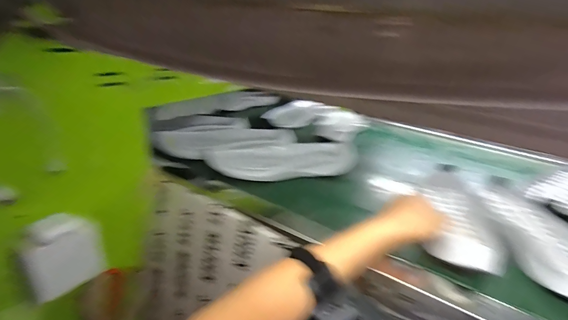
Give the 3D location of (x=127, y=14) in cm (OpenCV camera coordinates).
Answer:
(-17.1, -15.9, 34.2)

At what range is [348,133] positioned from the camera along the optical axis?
85.1 centimetres

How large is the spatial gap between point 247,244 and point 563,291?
0.40 m

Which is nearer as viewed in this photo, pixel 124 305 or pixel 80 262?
pixel 80 262

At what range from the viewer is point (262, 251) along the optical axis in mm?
469

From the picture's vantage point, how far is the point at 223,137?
749 mm

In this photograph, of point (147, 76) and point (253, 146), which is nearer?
point (147, 76)

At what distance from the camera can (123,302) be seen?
56.5 cm

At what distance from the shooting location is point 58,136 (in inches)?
16.53

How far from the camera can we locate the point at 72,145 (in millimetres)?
454

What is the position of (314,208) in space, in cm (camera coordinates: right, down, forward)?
(6.1, 9.7, 62.5)

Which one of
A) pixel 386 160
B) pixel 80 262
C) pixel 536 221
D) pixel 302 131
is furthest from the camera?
pixel 302 131

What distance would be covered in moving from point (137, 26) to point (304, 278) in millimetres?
350

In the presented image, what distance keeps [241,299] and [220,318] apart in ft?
0.08

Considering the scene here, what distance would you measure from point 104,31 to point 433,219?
0.45 metres

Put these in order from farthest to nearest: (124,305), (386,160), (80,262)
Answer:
(386,160) > (124,305) > (80,262)

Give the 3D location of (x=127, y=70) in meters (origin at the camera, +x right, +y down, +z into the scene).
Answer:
(-0.238, -0.136, 0.476)

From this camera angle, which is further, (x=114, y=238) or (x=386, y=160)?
(x=386, y=160)

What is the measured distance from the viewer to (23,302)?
0.44m

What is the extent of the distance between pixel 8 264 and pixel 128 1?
0.37 metres

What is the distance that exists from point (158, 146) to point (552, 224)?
75.5 centimetres

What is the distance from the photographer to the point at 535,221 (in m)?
0.51

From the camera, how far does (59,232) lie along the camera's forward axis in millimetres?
419
